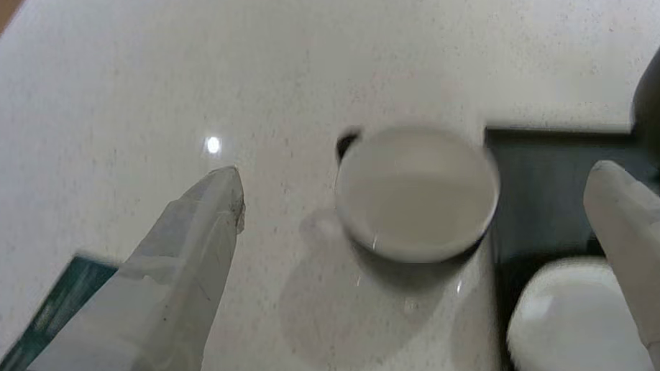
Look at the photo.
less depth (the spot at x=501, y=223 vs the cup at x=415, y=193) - The cup at x=415, y=193.
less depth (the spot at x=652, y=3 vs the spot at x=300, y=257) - The spot at x=300, y=257.
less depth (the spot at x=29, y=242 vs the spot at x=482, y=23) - The spot at x=29, y=242.
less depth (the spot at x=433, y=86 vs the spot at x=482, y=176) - The spot at x=482, y=176.
